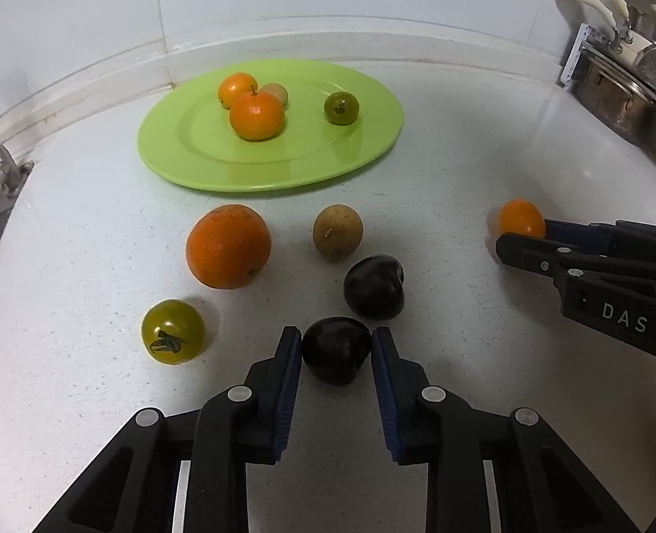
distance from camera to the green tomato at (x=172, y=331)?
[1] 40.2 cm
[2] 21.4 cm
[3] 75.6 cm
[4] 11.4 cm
[4] 11.4 cm
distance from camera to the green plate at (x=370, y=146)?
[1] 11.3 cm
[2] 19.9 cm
[2] 19.9 cm
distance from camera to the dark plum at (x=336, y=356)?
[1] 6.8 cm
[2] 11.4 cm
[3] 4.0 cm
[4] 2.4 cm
[2] 11.4 cm
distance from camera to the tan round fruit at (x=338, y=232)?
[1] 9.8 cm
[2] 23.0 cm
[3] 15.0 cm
[3] 15.0 cm
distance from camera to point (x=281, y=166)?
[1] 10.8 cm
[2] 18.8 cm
[2] 18.8 cm
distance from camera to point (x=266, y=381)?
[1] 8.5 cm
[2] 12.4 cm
[1] 8.5 cm
